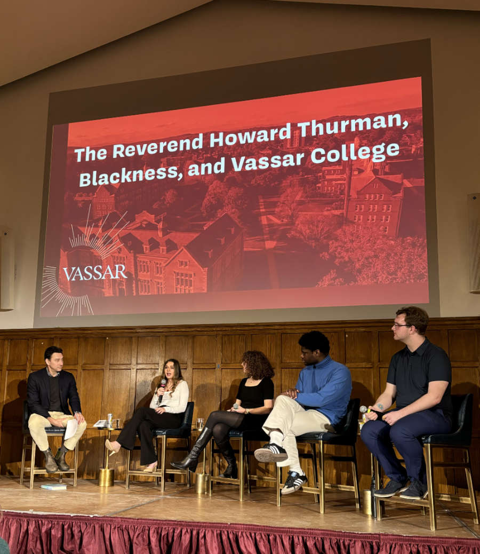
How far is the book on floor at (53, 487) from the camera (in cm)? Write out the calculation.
Opposite edges: (40, 486), (66, 486)
Real size ~ 21.6 cm
Apparent size = 66 - 40 = 26 px
Focal length ~ 600 px
Depth = focal length * real size / apparent size = 600 * 21.6 / 26 = 498.5 cm
